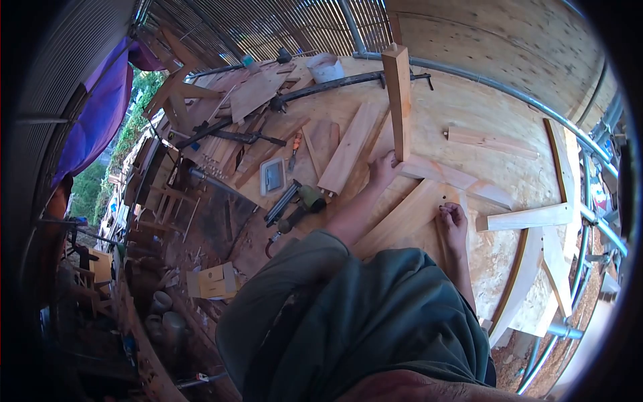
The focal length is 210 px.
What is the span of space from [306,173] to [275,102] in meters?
0.387

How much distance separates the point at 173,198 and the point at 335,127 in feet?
7.385

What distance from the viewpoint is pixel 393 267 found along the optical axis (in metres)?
0.267

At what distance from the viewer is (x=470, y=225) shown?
512 mm

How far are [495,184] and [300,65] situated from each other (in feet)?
3.935

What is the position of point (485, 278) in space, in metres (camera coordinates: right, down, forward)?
(0.510, 0.262, 0.433)

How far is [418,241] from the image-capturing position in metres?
0.567

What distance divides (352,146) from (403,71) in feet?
1.320

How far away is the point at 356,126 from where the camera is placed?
74.4 cm

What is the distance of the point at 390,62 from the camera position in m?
0.294

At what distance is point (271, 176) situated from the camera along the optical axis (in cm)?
87.2

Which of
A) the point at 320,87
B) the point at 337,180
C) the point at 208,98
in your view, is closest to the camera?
the point at 337,180

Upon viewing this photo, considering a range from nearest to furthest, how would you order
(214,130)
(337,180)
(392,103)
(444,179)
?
(392,103) → (444,179) → (337,180) → (214,130)

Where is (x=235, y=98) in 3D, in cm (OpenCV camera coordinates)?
(-45.6, -52.3, 98.5)

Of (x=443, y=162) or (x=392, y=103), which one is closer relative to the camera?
(x=392, y=103)

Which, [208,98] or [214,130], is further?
[208,98]

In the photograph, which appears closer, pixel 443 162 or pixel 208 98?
pixel 443 162

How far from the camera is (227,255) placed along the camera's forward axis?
1753 millimetres

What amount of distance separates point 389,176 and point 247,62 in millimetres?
1184

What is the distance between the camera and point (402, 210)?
581 mm

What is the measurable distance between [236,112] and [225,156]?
0.725 ft

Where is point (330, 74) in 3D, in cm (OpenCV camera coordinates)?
(5.6, -54.0, 83.0)

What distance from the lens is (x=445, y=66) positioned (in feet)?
2.176
